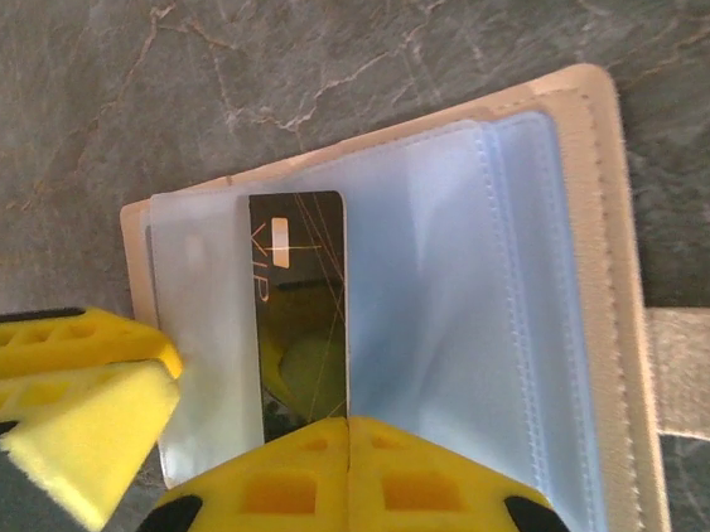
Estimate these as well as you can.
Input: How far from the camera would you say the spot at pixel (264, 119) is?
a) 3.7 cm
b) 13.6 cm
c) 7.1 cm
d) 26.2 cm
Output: b) 13.6 cm
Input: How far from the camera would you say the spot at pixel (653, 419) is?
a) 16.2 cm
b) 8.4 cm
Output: b) 8.4 cm
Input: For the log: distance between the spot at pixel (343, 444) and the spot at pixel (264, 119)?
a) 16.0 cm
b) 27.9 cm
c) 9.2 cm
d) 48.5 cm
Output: c) 9.2 cm
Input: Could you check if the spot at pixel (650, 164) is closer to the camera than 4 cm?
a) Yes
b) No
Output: b) No
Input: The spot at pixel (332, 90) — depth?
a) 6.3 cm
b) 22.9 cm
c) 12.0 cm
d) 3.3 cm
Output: c) 12.0 cm
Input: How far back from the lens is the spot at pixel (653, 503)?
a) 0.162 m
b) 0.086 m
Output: b) 0.086 m
